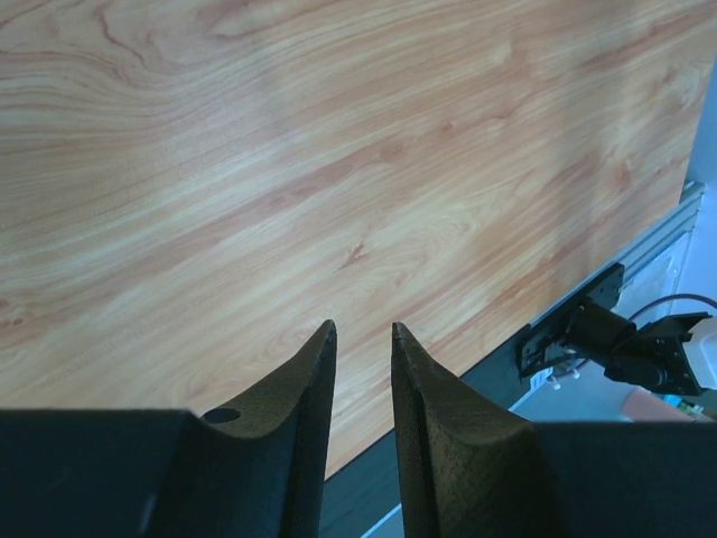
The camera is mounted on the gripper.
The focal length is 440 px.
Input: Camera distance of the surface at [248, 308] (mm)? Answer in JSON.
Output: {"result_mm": 275}
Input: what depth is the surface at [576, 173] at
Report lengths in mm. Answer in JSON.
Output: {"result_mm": 428}
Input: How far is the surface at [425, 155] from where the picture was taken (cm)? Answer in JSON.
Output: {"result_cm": 30.7}
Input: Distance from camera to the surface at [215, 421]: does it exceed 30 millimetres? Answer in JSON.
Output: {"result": true}
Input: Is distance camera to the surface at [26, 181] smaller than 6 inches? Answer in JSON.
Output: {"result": false}
